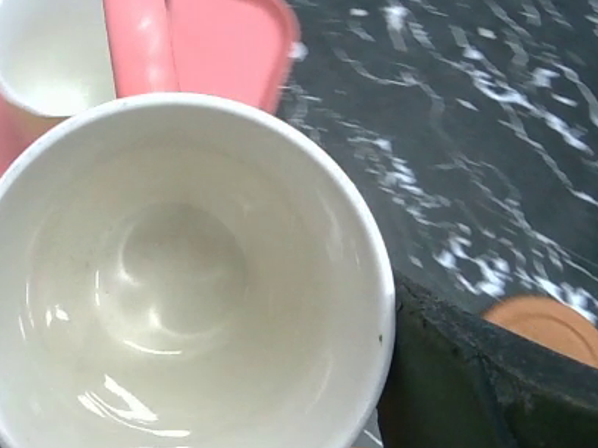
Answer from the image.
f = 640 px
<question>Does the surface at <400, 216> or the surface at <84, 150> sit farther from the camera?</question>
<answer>The surface at <400, 216></answer>
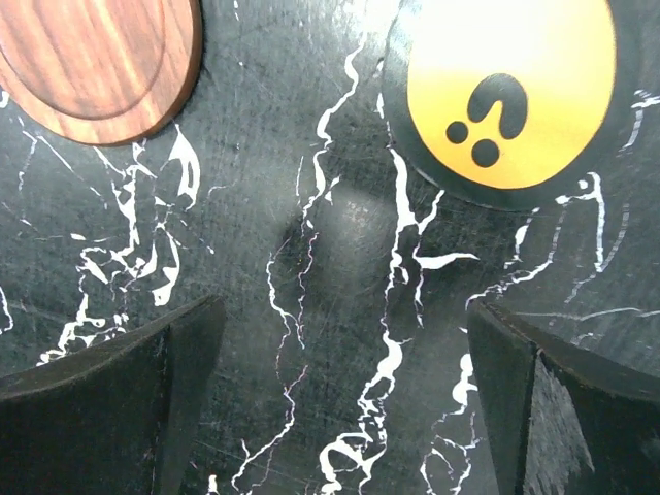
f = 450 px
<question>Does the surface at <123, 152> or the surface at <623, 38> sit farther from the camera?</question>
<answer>The surface at <123, 152></answer>
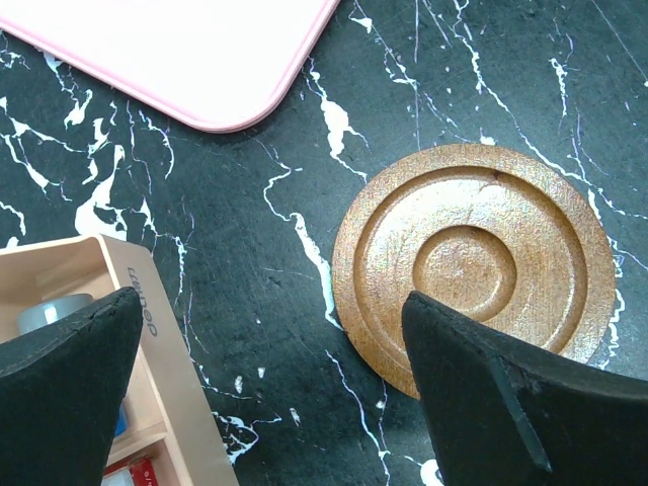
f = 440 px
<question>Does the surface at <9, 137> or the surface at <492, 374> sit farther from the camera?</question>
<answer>The surface at <9, 137></answer>
